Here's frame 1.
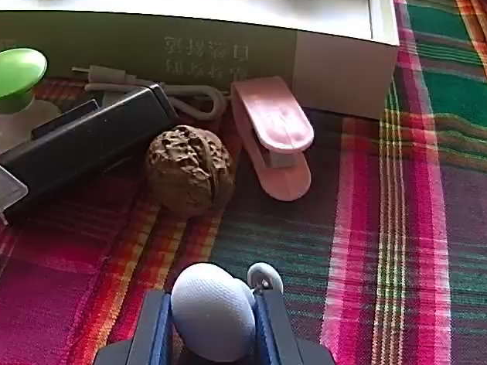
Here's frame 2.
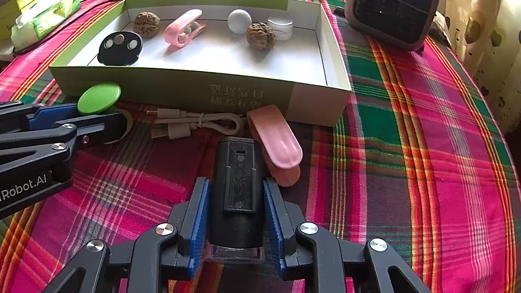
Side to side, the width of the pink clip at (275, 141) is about 20 mm.
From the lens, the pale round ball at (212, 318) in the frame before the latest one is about 108 mm away.
